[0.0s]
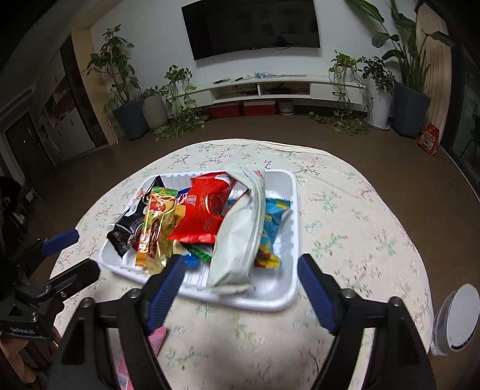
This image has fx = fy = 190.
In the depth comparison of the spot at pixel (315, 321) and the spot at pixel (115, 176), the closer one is the spot at pixel (315, 321).
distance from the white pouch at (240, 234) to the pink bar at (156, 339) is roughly 14.9cm
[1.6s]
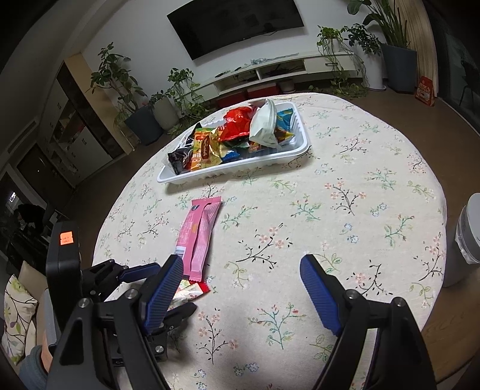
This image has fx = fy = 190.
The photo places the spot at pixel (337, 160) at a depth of 23.2cm.
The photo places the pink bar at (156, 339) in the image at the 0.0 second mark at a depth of 14.5cm.
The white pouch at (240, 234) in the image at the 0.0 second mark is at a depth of 15.4cm.
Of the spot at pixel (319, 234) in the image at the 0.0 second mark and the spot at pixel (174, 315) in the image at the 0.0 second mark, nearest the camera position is the spot at pixel (174, 315) in the image at the 0.0 second mark.
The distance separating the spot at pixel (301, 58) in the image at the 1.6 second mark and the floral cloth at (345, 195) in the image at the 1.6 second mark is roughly 184.1cm.
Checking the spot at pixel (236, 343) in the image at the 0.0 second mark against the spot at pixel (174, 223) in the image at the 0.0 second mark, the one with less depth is the spot at pixel (236, 343) in the image at the 0.0 second mark.
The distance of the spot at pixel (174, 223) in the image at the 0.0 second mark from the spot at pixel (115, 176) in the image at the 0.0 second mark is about 175.0cm.
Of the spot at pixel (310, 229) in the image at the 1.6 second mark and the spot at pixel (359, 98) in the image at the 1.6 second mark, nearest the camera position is the spot at pixel (310, 229) in the image at the 1.6 second mark.
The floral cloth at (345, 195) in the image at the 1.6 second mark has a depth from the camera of 19.3cm.
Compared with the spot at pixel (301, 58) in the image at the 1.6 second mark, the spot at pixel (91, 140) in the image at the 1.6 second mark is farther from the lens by 113.2cm.
